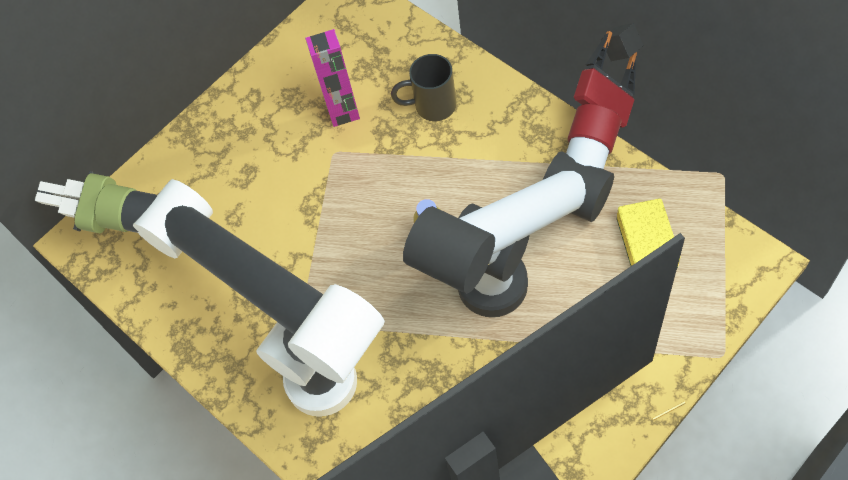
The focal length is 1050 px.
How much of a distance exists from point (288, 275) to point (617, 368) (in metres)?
0.448

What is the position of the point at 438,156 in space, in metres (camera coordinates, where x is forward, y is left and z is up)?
(1.737, -0.024, 0.139)

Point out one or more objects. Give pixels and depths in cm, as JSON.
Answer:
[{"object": "sponge", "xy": [643, 228], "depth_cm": 159.7}, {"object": "box", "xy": [333, 77], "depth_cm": 166.9}]

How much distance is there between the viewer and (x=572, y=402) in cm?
137.5

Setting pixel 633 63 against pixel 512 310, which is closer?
pixel 512 310

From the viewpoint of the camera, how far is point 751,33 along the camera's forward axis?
1.760 metres

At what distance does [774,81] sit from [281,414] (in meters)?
1.008

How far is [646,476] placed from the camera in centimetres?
209.0

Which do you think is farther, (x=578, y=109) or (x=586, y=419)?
(x=578, y=109)

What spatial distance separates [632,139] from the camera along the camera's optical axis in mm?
2294

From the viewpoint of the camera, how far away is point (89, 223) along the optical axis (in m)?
1.580

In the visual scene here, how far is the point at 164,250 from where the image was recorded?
1.586m

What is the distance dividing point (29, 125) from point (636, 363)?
95.7 centimetres

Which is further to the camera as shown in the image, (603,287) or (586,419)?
(586,419)

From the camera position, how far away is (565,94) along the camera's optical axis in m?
2.357

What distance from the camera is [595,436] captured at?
1.496 m

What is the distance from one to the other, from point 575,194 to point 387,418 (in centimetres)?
43.3

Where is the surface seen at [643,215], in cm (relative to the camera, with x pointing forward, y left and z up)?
(160.7, -33.7, 3.8)
